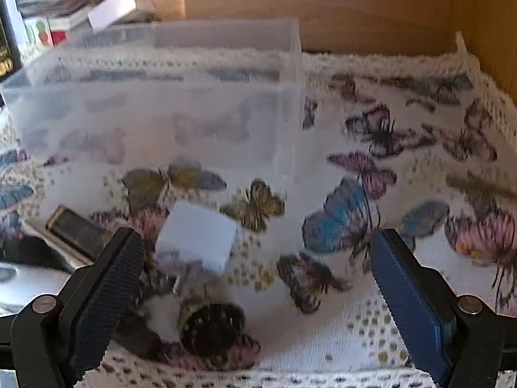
To put the dark flat bar where the white cube-shaped plug is, should it go right or left in the photo? Right
To place the dark flat bar at the butterfly-print cloth at 433,167, would a person move it down or up in the picture? Up
The butterfly-print cloth at 433,167 is where the dark flat bar has to end up. Which way does it move, left or right? Right
